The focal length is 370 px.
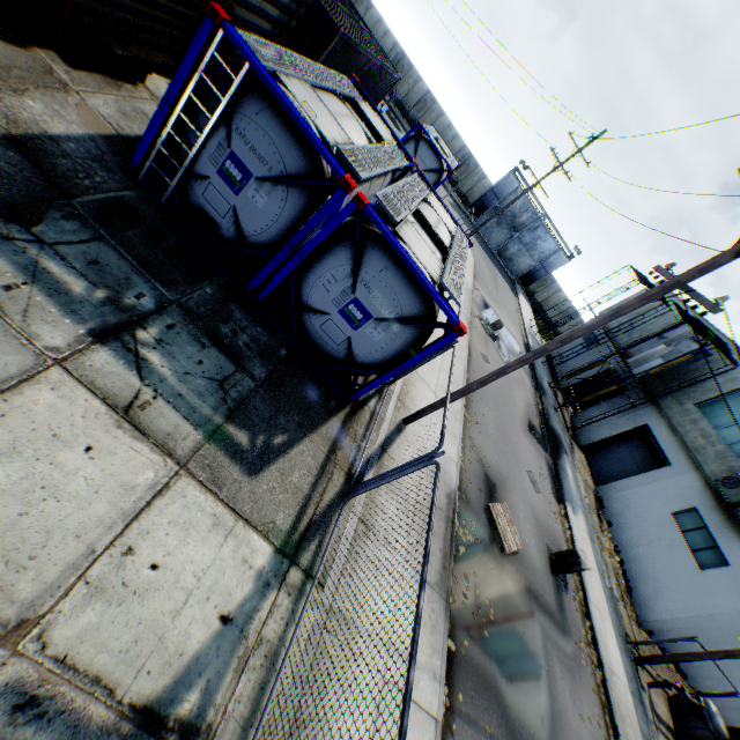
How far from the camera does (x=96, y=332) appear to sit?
4.84 meters

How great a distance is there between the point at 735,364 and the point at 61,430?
1080 inches

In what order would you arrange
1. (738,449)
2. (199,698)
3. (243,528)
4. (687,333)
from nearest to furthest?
(199,698) → (243,528) → (738,449) → (687,333)

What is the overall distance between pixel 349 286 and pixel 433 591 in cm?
608

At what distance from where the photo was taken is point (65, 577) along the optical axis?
3527 mm

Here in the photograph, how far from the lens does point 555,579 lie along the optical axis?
1215cm

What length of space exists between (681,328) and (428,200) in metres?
21.1

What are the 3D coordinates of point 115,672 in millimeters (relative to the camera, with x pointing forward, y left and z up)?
(3469, 2390, -2835)

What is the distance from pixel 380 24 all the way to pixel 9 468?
4550cm

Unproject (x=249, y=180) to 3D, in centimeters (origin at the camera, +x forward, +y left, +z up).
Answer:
(614, 200, 314)

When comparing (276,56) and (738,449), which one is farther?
(738,449)

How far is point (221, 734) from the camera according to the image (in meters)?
3.82

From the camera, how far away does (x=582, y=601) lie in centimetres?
1281

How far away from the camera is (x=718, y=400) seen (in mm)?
20328

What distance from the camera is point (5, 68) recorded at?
573 cm

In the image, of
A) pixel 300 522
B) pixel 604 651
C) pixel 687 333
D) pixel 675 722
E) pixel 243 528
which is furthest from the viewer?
pixel 687 333

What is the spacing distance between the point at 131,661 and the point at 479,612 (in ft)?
23.7

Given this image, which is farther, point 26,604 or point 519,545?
point 519,545

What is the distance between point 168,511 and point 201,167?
17.9 ft

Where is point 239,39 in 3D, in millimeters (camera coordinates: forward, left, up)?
(5227, 1837, 4663)

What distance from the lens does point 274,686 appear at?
4234 mm

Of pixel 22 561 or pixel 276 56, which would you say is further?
pixel 276 56

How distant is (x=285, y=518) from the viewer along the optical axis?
5.58m
